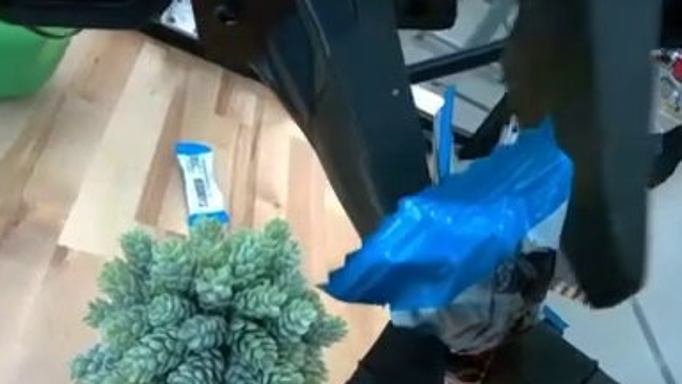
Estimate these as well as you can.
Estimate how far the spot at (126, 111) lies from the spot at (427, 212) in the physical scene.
My estimate is 56 cm.
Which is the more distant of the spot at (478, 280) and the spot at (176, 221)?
The spot at (176, 221) is more distant.
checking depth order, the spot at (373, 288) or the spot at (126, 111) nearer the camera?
The spot at (373, 288) is closest.
